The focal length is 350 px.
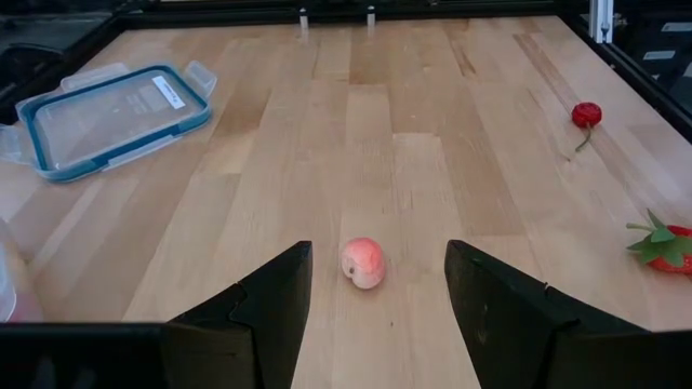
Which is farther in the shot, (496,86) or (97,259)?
(496,86)

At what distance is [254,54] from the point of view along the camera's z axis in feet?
1.63

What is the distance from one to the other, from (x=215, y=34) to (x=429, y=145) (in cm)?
41.9

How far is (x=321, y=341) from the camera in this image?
21.2cm

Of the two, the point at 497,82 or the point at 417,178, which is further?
the point at 497,82

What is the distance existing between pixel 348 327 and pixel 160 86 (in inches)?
14.90

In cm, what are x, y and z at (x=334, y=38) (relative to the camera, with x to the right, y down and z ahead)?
(-2.2, -24.1, 52.4)

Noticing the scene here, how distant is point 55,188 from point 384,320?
1.043ft

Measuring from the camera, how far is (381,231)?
269mm

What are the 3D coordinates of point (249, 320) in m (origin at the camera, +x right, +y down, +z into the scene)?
(-0.018, 0.021, 0.061)

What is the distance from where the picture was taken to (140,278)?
248mm

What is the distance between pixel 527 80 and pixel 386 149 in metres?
0.22

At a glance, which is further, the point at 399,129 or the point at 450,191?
the point at 399,129

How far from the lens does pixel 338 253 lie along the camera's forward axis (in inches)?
10.11

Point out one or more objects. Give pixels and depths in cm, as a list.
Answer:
- pink peach (363,263): 22.5 cm

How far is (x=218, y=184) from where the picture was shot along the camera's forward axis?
1.026 feet

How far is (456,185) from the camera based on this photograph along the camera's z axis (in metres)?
0.30

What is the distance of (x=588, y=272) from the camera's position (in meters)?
0.24
